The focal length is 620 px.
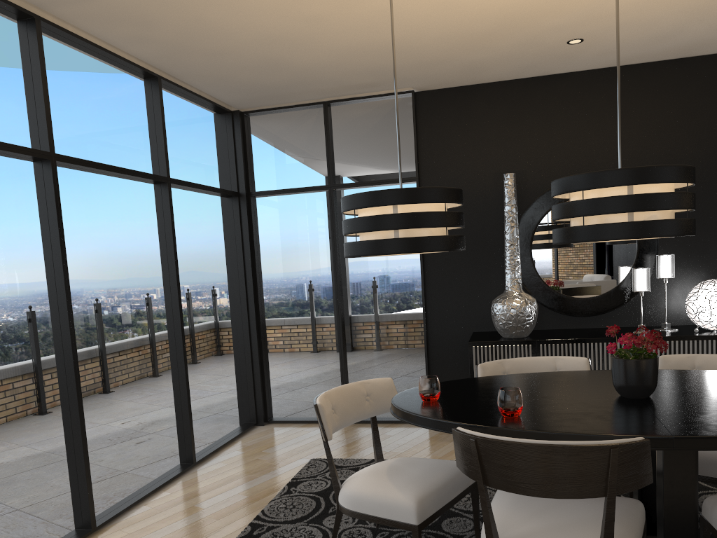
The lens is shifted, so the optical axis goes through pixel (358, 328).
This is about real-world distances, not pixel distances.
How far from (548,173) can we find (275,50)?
7.49 ft

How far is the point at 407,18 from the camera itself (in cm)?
347

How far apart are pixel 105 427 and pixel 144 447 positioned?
423 millimetres

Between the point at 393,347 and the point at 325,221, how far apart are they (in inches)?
47.9

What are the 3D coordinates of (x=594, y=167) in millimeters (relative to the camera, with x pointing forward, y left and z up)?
(4745, -1814, 1231)

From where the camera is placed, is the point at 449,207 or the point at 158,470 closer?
the point at 449,207

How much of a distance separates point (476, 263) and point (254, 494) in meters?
2.54

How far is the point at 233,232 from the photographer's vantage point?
17.4ft

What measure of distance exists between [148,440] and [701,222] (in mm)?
4257

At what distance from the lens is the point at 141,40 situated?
3.55 m

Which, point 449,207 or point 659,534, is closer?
point 659,534

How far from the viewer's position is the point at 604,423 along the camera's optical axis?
7.24ft

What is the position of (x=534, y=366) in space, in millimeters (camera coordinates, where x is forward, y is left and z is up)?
(3454, -984, -211)

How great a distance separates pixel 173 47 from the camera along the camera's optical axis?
3.69 meters

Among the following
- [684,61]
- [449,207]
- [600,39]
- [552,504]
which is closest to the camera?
[552,504]

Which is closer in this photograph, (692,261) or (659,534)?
(659,534)

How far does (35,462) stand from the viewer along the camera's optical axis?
308 centimetres

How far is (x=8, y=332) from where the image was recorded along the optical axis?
2945mm

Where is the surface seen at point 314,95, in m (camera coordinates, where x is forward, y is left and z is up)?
(4.93, 0.35, 1.86)

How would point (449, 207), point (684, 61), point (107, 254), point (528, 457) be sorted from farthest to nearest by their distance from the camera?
point (684, 61) → point (107, 254) → point (449, 207) → point (528, 457)

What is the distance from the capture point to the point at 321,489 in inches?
150

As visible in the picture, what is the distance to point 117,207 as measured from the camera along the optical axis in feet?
12.4

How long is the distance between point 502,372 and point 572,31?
7.21 feet
